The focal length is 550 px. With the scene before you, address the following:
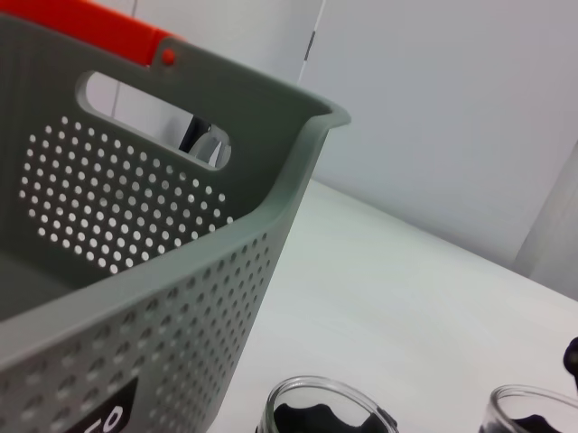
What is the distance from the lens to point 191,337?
20.4 centimetres

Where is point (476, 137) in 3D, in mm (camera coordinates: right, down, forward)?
(266, -113, 761)

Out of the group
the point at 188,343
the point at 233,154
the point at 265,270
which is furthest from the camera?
the point at 233,154

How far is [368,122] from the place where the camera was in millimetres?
807

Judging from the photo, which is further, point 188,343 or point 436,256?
point 436,256

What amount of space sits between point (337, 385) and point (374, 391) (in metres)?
0.029

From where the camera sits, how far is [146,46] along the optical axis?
12.84 inches

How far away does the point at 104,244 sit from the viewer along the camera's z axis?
0.367 metres

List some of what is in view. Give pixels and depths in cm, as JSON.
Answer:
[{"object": "orange strip", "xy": [100, 27], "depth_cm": 33.4}]

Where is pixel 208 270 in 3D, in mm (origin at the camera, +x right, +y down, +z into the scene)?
(-25, 17, 188)

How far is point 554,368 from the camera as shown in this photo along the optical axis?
0.524m

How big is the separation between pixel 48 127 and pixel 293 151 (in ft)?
0.693

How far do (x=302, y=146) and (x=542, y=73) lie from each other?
0.613 metres

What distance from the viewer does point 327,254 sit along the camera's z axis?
601 mm

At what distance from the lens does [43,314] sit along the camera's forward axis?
0.386 feet

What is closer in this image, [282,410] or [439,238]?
[282,410]

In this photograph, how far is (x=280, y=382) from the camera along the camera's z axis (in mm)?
375

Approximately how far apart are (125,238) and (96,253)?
2.7 centimetres
